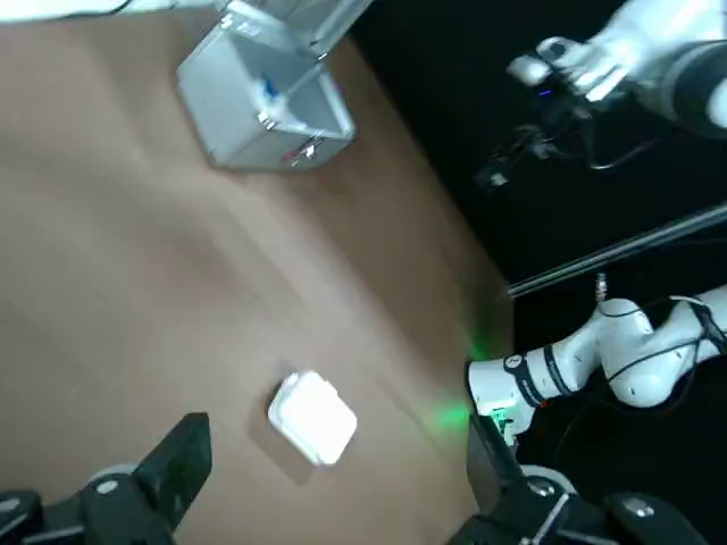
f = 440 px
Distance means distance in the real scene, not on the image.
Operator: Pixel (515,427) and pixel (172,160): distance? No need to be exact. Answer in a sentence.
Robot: Going straight from pixel (515,427) to pixel (172,160) covers 90 centimeters.
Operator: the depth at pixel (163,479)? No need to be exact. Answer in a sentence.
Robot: The depth of pixel (163,479) is 11 centimeters.
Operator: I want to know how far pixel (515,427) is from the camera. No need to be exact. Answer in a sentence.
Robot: Relative to the camera, pixel (515,427) sits at a depth of 102 centimeters.
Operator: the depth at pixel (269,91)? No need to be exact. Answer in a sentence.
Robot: The distance between the camera and pixel (269,91) comes out to 74 centimeters.
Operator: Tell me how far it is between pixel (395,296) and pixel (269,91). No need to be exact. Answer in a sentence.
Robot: Between pixel (395,296) and pixel (269,91), the distance is 46 centimeters.
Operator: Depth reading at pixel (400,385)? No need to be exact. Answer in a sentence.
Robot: Pixel (400,385) lies at roughly 81 centimeters from the camera.
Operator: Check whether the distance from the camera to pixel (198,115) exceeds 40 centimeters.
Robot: Yes.
